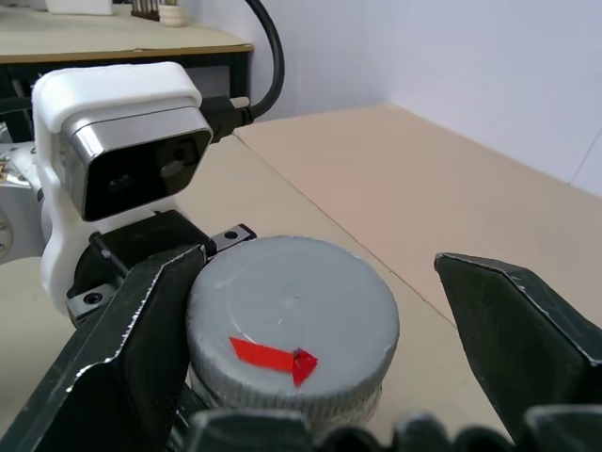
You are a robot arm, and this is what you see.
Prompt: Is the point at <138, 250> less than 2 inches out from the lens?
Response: No

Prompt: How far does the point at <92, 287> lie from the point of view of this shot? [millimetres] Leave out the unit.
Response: 143

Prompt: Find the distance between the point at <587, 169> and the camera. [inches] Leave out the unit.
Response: 23.8

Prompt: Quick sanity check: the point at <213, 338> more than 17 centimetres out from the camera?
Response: No

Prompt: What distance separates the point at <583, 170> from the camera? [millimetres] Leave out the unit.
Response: 607

